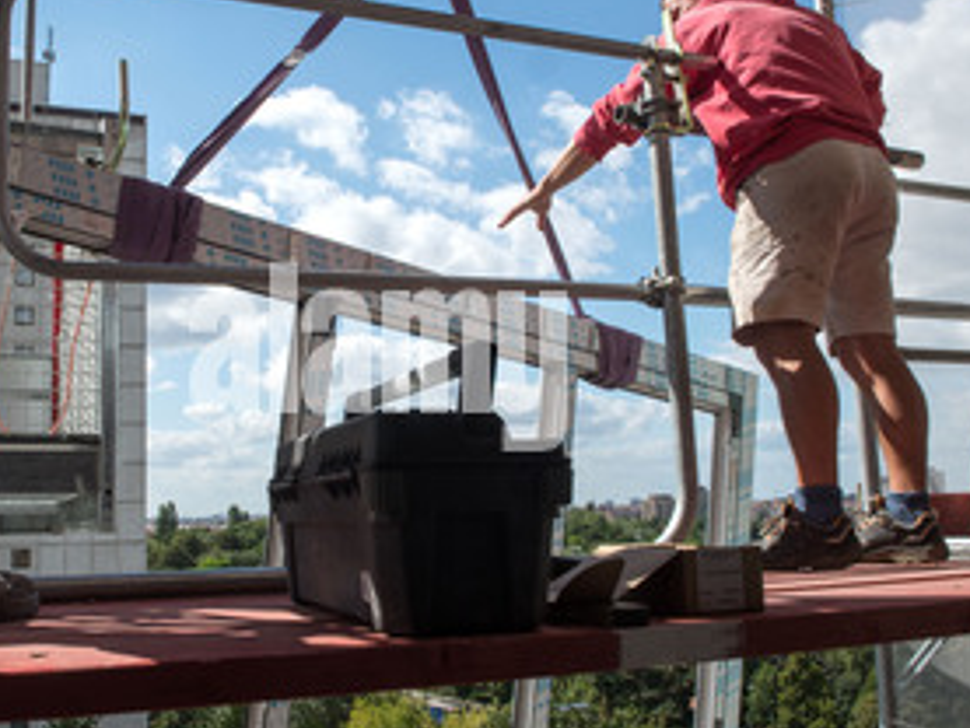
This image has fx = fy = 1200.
Measure the width of the black toolbox at (421, 523) from the image.
around 0.46 meters
Measure the width of the beige shorts at (817, 243) from the image.
around 0.43 meters
Can you measure the worker in red hoodie at (796, 246) to the red hoodie at (758, 82)?
around 0.46 meters
Out of the red hoodie at (758, 82) and the black toolbox at (421, 523), which is closer in?
the black toolbox
